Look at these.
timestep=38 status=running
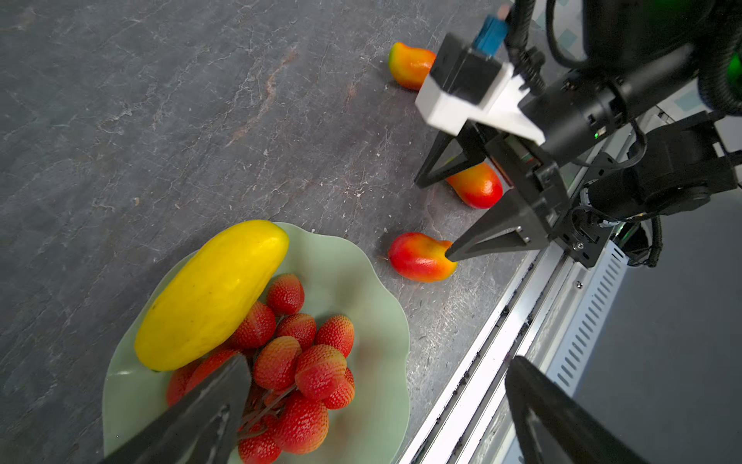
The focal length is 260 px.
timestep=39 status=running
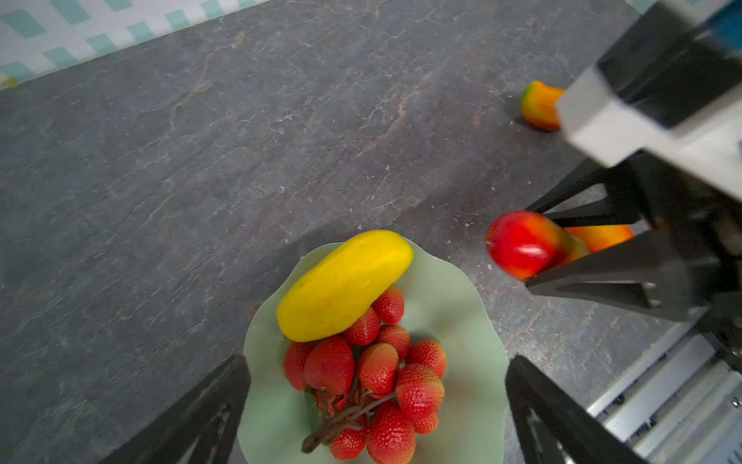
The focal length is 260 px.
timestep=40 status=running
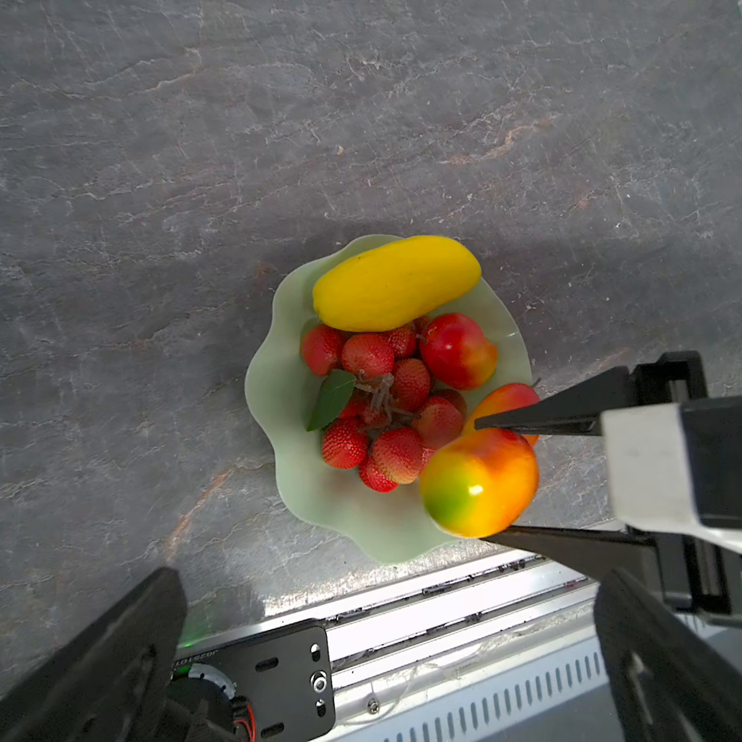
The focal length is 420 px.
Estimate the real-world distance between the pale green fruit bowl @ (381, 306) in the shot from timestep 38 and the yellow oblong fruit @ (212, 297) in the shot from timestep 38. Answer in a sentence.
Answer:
The vector from the pale green fruit bowl @ (381, 306) in the shot from timestep 38 to the yellow oblong fruit @ (212, 297) in the shot from timestep 38 has a length of 138 mm.
